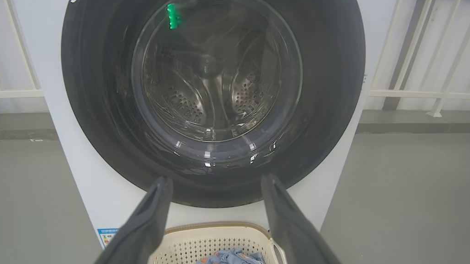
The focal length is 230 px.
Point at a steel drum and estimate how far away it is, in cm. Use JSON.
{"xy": [214, 86], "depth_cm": 43.8}
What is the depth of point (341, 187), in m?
0.864
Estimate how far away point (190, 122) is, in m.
0.461
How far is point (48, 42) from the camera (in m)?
0.327
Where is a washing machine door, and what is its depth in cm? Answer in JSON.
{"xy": [333, 73], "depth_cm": 36.6}
